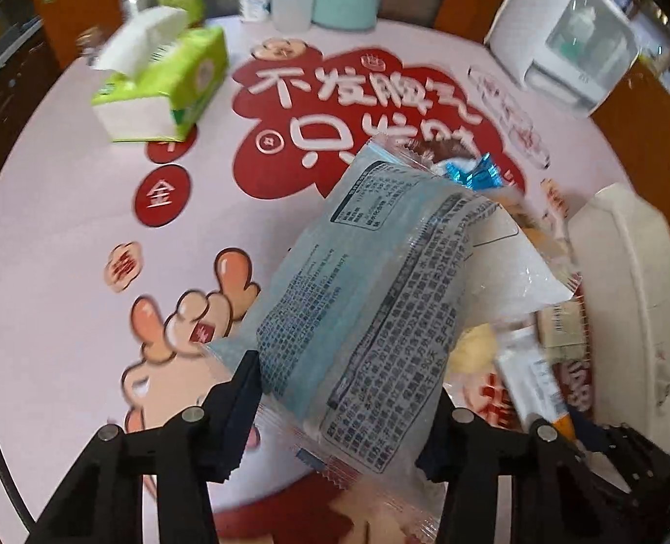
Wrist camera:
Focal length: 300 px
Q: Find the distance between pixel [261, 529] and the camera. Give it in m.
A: 0.144 meters.
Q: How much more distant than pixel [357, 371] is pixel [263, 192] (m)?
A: 0.149 meters.
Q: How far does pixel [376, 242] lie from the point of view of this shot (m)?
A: 0.100 meters.
